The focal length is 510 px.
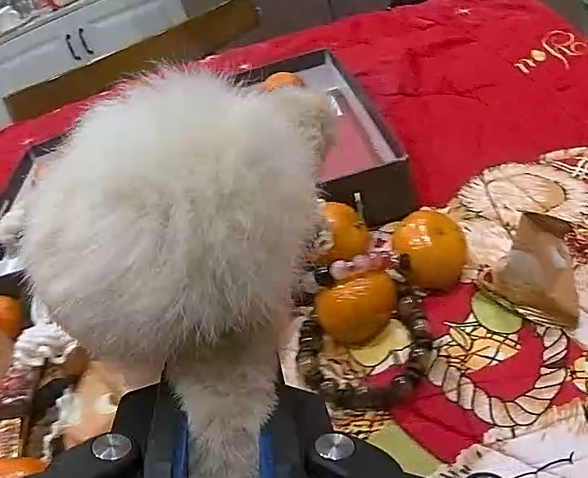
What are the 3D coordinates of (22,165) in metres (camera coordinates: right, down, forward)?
(-0.261, -0.071, 0.434)

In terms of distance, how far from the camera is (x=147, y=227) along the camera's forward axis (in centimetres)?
7.8

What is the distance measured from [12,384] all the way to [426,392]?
196 mm

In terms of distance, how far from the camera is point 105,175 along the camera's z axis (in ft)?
0.259

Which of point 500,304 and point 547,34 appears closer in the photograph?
point 500,304

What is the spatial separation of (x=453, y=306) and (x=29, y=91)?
32.29 inches

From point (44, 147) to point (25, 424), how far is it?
1.059ft

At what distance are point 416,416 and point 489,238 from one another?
0.115m

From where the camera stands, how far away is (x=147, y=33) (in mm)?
1662

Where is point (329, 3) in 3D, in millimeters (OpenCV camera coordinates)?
(113, -636, 1273)

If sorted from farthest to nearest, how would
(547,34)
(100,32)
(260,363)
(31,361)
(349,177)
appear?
(100,32)
(547,34)
(349,177)
(31,361)
(260,363)

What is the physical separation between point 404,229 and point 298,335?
0.074 metres

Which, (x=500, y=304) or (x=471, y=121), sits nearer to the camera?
(x=500, y=304)

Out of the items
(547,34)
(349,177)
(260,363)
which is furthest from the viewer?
(547,34)

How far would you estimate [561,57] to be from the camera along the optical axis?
1.311 feet

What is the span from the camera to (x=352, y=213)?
27.2cm

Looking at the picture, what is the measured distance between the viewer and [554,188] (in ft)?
0.922

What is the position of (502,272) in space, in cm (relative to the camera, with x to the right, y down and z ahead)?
(9.8, 1.6, 22.3)

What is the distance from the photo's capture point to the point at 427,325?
22.9 cm

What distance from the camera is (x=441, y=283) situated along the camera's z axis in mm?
245

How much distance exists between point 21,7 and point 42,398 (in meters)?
2.018

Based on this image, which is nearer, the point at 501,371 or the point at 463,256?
the point at 501,371

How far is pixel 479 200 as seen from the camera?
0.962ft
